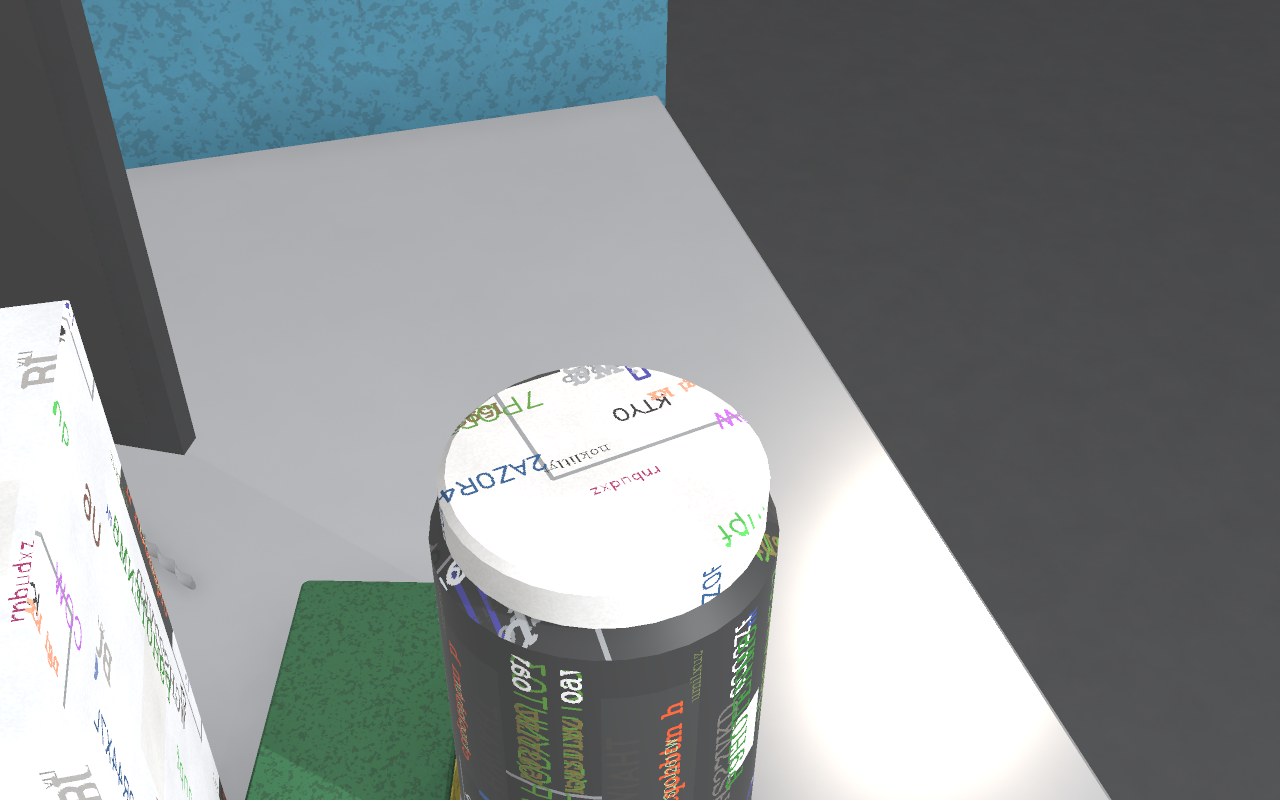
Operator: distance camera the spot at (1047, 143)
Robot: 255.7 cm
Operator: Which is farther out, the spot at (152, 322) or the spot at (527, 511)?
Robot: The spot at (152, 322)
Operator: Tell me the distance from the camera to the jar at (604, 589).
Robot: 31.1 cm
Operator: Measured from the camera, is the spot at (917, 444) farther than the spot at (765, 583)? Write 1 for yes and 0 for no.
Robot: 1
